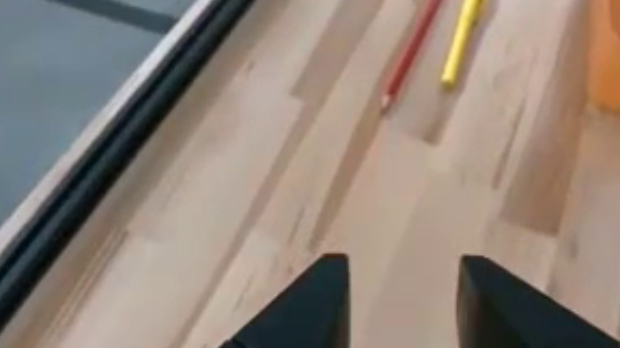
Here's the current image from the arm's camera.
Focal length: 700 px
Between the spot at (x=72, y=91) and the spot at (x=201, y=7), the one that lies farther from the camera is the spot at (x=72, y=91).
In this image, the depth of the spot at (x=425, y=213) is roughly 44.0 cm.
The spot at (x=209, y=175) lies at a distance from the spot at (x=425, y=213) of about 14.2 cm.
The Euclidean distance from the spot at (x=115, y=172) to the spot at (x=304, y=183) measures 12.2 cm.
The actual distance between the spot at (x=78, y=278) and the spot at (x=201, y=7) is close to 24.3 cm.
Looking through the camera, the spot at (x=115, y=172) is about 45.8 cm away.
